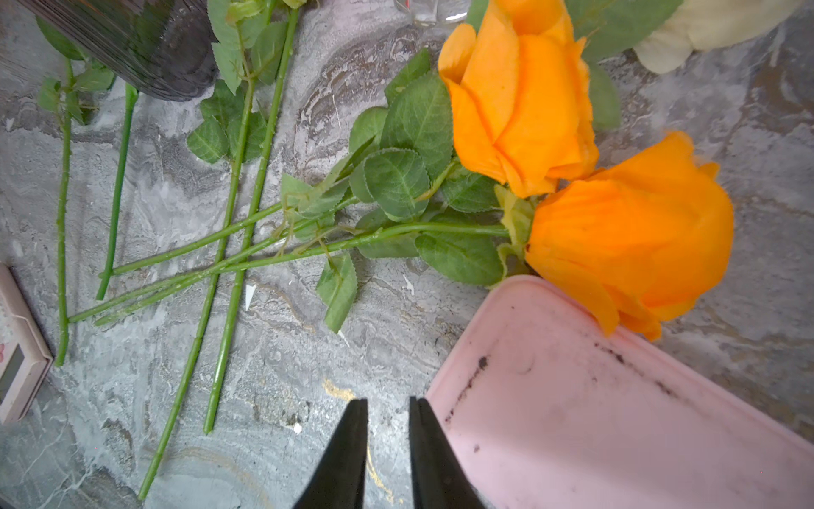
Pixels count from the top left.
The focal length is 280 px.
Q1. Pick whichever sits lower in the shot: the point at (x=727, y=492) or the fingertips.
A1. the point at (x=727, y=492)

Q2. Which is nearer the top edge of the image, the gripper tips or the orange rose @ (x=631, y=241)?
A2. the orange rose @ (x=631, y=241)

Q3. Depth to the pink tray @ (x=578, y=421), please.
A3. 0.115 m

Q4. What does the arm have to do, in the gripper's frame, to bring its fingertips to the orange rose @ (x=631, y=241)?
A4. right: 0.079 m / up: 0.049 m / forward: 0.023 m

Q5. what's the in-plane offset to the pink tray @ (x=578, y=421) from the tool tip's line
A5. right: 0.075 m / down: 0.021 m

